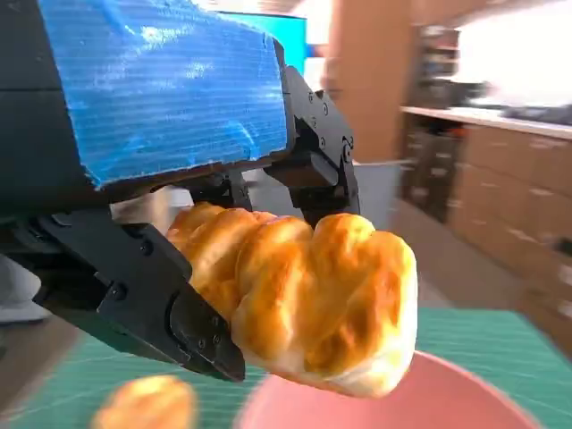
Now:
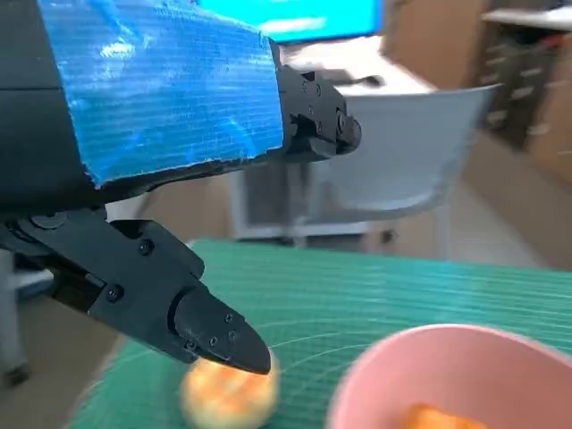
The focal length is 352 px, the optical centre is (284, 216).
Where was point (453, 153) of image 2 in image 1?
[378, 216]
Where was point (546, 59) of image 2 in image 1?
[453, 144]
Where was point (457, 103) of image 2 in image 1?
[376, 172]
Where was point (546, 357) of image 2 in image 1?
[435, 365]
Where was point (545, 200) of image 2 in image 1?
[466, 264]
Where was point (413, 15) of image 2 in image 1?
[344, 104]
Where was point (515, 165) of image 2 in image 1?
[439, 234]
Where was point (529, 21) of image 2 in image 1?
[436, 114]
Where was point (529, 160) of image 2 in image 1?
[450, 229]
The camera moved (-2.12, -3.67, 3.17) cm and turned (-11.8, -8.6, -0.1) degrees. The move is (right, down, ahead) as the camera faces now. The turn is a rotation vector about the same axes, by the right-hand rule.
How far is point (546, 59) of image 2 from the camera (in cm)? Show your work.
Same point in image 1: (453, 144)
Lens distortion: small
Corrected for the turn = (453, 144) rotated by (11.8, 8.6, 0.1) degrees = (540, 53)
Disparity in x = 540 - 546 = -6 px, too small to triangulate
Depth ≈ 209.3 cm
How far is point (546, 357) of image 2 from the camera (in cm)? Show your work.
Same point in image 1: (435, 365)
Lens distortion: small
Corrected for the turn = (435, 365) rotated by (11.8, 8.6, 0.1) degrees = (490, 294)
Disparity in y = 294 - 357 = -63 px
Pixels from centre = 294 - 216 = 78 px
Depth = (focal length · move down - pixels from centre · move ahead) / disparity = (352 · (-3.67) - 78 · 3.17) / (-63) = (-1291.84 - 247.26) / (-63) = -1539.1 / (-63) = 24.4 cm
